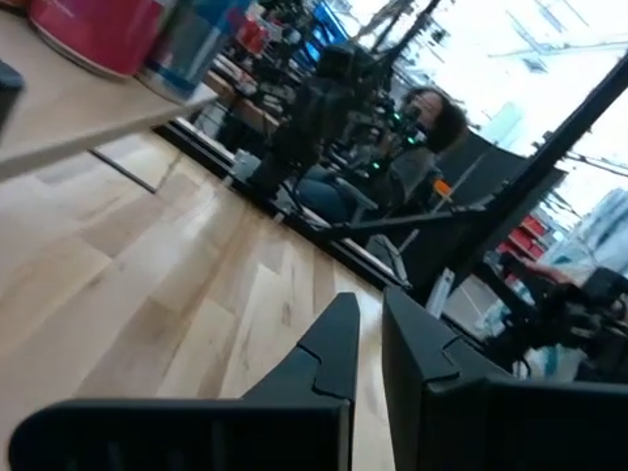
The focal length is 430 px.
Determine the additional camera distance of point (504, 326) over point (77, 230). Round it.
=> That's about 52 centimeters.
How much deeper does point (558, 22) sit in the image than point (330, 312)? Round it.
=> It's 396 centimeters farther away.
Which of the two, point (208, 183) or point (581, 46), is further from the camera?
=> Point (581, 46) is further.
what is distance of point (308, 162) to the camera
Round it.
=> 74 centimeters or so.
